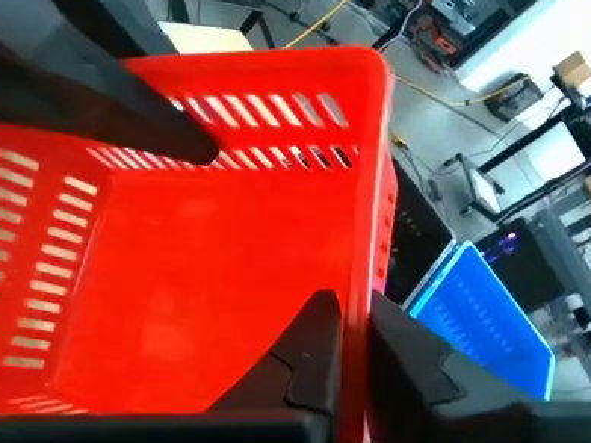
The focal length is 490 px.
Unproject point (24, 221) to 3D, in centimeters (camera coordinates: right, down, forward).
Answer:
(-9.6, 0.0, 17.4)

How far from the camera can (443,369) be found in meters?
0.068

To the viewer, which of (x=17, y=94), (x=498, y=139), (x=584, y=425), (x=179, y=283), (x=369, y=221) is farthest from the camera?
(x=498, y=139)

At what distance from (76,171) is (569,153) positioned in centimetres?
424.5

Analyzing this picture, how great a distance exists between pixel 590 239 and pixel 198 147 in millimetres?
3607

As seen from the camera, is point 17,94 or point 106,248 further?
point 106,248

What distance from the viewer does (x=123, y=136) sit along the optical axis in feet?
0.485

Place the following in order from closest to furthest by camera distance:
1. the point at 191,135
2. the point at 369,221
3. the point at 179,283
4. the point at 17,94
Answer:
the point at 369,221 < the point at 17,94 < the point at 191,135 < the point at 179,283

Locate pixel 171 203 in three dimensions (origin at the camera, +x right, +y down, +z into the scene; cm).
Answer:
(-4.6, -0.7, 18.5)

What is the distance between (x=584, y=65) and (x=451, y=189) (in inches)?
53.53

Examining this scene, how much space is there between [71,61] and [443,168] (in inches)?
149.22

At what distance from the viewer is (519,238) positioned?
116.71 inches

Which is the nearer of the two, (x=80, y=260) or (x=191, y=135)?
(x=191, y=135)

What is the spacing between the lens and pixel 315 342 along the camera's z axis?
0.255ft

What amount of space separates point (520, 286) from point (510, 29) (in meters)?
2.049

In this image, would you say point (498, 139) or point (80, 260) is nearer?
point (80, 260)

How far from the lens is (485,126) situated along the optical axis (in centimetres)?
435.1

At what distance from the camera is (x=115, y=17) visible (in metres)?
0.140

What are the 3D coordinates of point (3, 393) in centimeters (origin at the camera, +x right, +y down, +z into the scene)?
(-10.0, 5.9, 16.8)

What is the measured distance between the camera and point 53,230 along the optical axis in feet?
0.596

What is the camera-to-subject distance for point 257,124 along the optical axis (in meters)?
0.155

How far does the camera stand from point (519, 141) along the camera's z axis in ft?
13.015

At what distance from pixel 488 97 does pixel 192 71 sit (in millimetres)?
4539
